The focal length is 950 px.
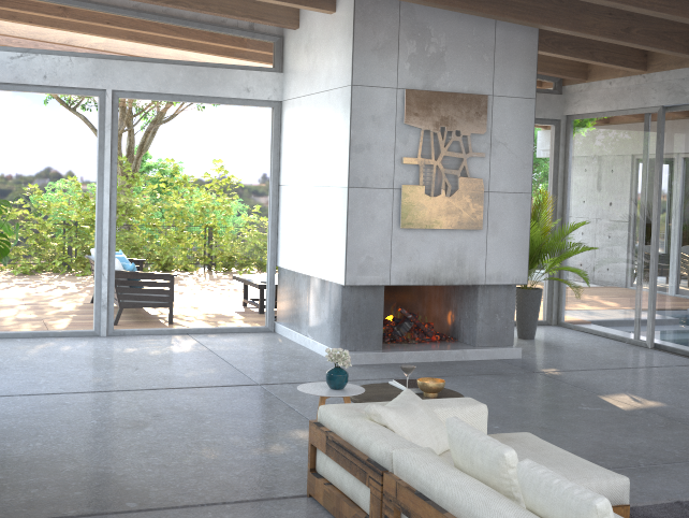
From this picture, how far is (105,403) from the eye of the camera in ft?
23.8

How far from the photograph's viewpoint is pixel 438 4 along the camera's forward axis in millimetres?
8616

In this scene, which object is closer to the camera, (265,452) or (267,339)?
(265,452)

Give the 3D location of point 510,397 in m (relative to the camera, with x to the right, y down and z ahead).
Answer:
(1.39, 1.15, 8.04)

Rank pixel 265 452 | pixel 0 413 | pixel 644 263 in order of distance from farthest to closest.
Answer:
pixel 644 263 → pixel 0 413 → pixel 265 452

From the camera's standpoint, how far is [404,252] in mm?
9349

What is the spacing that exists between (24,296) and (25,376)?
85.2 inches

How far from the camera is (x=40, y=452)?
232 inches

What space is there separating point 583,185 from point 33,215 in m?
6.67

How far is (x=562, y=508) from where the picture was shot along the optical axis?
342cm

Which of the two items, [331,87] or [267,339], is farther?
[267,339]

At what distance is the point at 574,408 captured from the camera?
25.2 ft

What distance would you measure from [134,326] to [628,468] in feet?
20.0

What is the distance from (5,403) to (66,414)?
0.59 m

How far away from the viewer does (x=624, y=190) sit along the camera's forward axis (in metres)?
11.3

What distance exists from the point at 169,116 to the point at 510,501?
7.73 meters

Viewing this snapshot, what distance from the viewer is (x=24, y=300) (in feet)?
33.1

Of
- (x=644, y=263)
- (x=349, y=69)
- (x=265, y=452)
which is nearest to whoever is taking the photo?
(x=265, y=452)

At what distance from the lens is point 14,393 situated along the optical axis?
294 inches

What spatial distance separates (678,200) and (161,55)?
5941 millimetres

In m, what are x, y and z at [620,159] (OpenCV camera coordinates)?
(3.29, -1.18, 11.38)

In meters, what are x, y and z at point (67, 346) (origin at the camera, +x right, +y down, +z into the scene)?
(-2.82, 0.89, 9.66)
